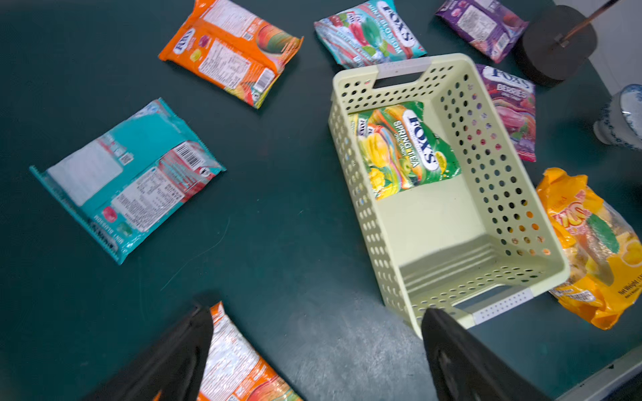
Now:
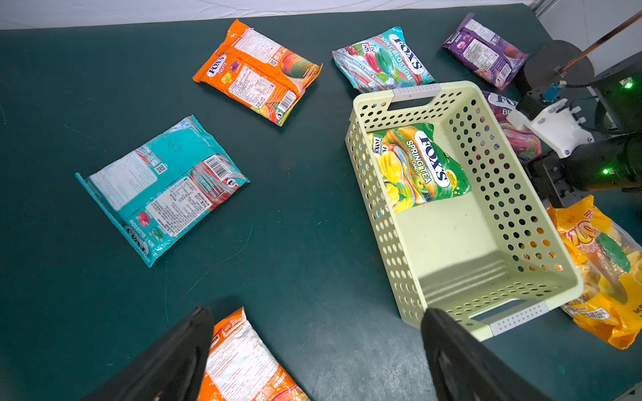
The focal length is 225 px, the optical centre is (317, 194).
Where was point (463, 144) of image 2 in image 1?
[455, 123]
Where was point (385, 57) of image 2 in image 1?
[372, 28]
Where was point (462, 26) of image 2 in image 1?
out of view
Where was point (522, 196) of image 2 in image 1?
[512, 179]
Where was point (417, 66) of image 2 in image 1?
[408, 38]
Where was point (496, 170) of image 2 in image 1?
[487, 152]
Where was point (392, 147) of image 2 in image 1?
[378, 128]
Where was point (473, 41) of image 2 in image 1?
[470, 8]
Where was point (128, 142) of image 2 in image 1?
[88, 130]
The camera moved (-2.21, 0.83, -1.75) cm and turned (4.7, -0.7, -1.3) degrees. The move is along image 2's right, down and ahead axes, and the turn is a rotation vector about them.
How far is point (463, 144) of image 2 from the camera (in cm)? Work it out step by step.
Same point in image 1: (455, 123)
Lens distortion: small
With the camera's turn undone = (455, 123) rotated by (-4.7, 0.7, 1.3) degrees = (457, 145)
Disparity in x = 457 - 463 = -6 px, too small to triangulate
Depth ≈ 37.4 cm
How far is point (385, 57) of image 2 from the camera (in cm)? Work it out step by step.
Same point in image 1: (372, 28)
Lens distortion: small, but non-square pixels can throw off triangulation
Depth ≈ 40.8 cm
